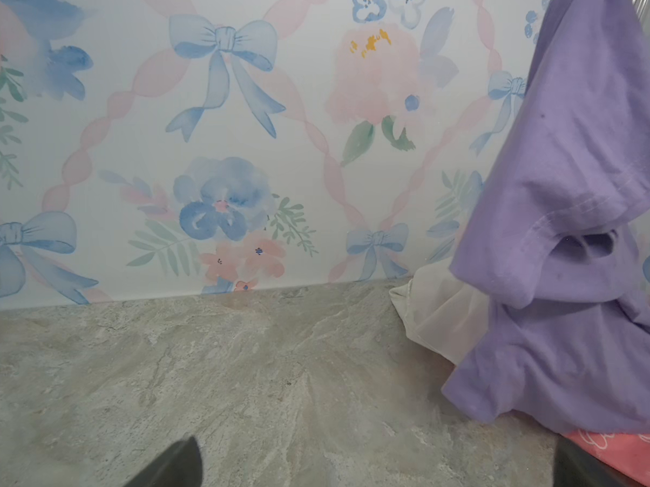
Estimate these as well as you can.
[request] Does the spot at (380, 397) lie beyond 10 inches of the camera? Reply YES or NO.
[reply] YES
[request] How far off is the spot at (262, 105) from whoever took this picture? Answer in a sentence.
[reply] It's about 23.2 inches away.
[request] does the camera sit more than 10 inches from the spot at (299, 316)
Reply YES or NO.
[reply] YES
